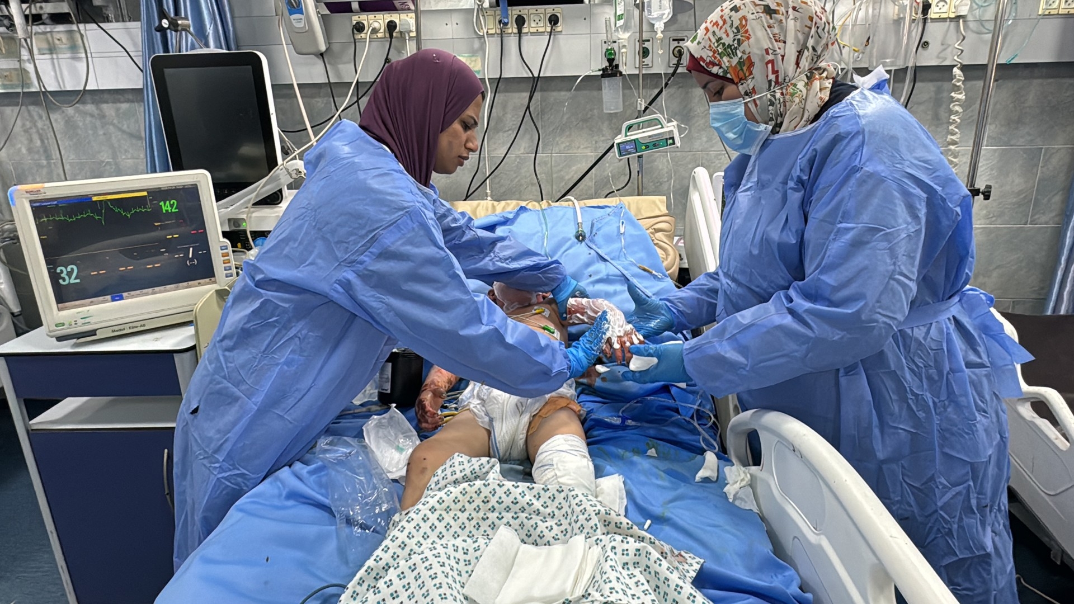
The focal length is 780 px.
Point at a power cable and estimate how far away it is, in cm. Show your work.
Position in the image: (523, 114)
Opposite edges: (467, 198), (551, 30)
Size in the image = √((551 − 467)² + (198 − 30)²) = 188 px
True size ≈ 54.5 cm
Distance = focal length × true size ÷ size in the image = 780 × 54.5 ÷ 188 = 226.1 cm
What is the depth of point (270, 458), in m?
1.199
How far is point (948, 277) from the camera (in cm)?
112.4
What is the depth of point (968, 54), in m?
2.104
